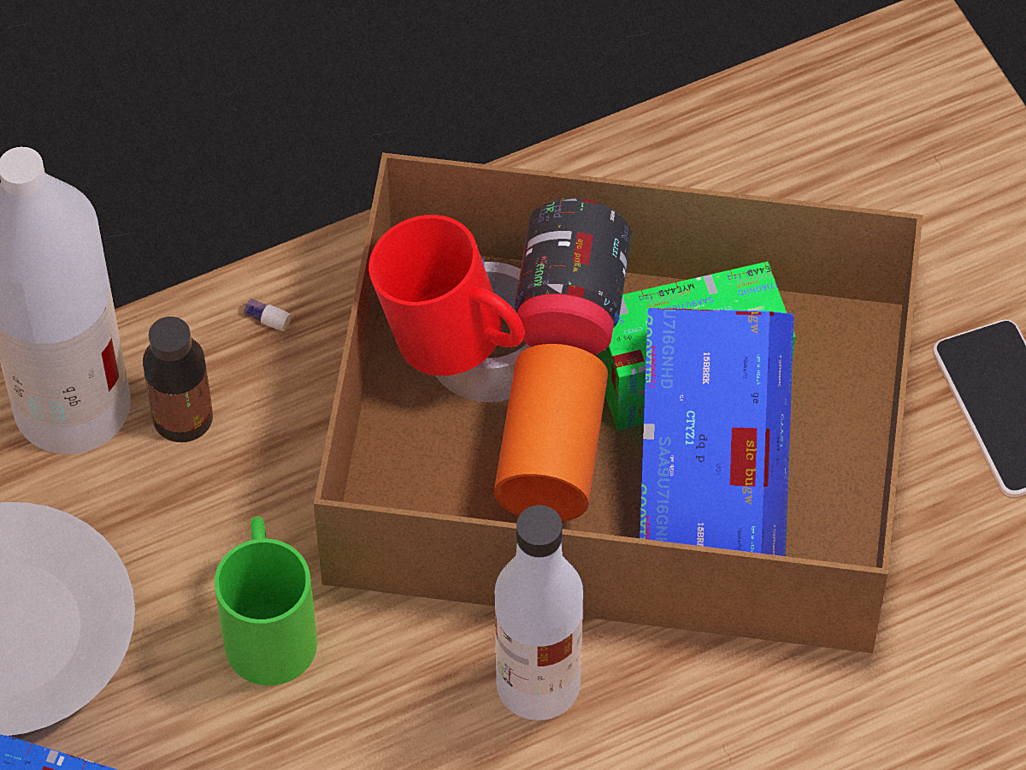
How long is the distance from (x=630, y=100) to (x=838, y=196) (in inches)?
43.11

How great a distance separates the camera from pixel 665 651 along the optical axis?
251.8 cm

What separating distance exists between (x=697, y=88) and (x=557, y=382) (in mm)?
370

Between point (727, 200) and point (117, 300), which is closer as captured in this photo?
point (727, 200)

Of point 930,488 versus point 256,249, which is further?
point 256,249

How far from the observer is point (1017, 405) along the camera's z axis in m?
2.61

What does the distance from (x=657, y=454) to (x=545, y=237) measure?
0.18m

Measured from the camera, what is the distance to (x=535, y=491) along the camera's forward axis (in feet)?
8.33

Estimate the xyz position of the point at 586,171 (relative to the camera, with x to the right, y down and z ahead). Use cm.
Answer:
(5.8, -16.6, 273.4)

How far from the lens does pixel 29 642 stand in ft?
8.26

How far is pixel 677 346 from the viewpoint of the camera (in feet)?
8.17

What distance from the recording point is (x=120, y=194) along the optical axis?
373.6 centimetres

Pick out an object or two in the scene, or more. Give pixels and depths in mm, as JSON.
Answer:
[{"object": "phone", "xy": [991, 395], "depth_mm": 2618}, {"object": "jar", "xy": [573, 274], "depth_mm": 2505}]

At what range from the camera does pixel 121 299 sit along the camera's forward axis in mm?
3667

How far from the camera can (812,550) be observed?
2.56 meters

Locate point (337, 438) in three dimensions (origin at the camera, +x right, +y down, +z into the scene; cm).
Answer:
(-12.5, 3.8, 250.1)

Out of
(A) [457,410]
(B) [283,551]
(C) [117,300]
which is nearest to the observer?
(B) [283,551]

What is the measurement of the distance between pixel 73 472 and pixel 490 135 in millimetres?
1260
